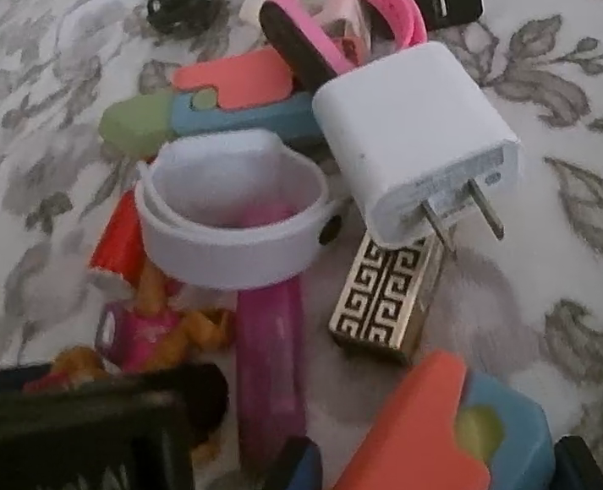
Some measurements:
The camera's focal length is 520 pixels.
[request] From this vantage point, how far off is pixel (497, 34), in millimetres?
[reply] 184 mm or so.
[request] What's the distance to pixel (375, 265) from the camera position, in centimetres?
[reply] Maybe 13.5 cm.
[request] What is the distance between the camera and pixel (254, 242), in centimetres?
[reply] 13.5 cm, roughly.
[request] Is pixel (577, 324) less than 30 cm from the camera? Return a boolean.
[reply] True
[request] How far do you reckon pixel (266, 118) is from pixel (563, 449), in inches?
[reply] About 5.2 in apart.
